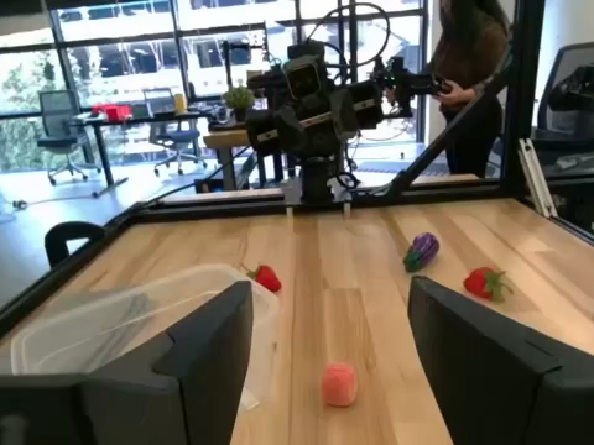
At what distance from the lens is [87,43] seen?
4051mm

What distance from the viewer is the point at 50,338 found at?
0.301 meters

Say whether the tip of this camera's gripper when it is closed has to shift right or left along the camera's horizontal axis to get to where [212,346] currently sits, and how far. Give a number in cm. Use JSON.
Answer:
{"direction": "left", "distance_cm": 2.4}

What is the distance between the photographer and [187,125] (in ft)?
13.926

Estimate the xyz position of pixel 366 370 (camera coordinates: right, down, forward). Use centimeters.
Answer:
(6.1, 12.9, 34.7)

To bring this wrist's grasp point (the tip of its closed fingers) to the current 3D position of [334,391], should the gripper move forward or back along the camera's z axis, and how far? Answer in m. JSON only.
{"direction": "forward", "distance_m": 0.199}

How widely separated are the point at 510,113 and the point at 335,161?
1.027ft

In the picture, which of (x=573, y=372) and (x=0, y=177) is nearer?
(x=573, y=372)

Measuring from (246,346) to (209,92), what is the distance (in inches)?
169.84

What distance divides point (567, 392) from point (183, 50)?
4.456m

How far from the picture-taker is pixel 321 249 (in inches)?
23.48

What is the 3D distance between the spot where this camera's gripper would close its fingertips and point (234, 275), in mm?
254

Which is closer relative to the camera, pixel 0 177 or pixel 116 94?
pixel 116 94

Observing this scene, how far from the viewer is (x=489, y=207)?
0.707 m

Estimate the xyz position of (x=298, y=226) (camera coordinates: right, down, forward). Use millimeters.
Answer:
(3, 8, 688)

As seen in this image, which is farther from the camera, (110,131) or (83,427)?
(110,131)

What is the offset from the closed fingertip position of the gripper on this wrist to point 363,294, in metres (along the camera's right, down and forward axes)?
(0.068, 0.064, 0.356)

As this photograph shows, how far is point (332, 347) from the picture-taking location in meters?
0.380

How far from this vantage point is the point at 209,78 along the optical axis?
13.306 feet

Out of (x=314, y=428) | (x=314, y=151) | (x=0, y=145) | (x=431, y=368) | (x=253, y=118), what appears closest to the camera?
(x=431, y=368)

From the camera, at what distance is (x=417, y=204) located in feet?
2.461

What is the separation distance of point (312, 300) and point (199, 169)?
3.978 meters

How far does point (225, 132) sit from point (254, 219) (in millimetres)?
1332

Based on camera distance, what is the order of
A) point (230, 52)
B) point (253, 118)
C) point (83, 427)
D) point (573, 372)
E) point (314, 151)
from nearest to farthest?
point (83, 427)
point (573, 372)
point (253, 118)
point (314, 151)
point (230, 52)

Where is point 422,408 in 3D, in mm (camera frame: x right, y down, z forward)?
(96, 142, 303)

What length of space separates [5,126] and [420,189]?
201.70 inches

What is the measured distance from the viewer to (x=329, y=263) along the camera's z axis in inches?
21.62
